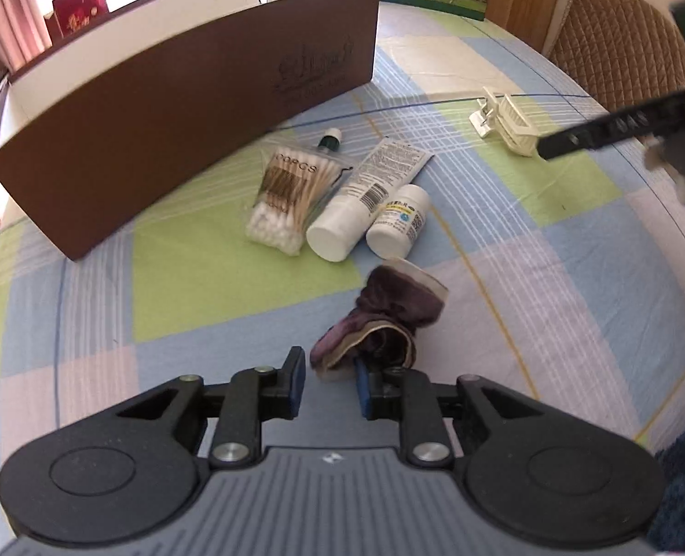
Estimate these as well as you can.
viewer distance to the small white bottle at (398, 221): 19.9 cm
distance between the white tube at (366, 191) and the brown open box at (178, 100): 14.7 cm
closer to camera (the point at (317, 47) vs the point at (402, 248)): the point at (402, 248)
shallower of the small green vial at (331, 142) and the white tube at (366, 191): the white tube
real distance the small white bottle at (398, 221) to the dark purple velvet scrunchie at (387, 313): 7.9 cm
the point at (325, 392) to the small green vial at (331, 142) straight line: 19.2 cm
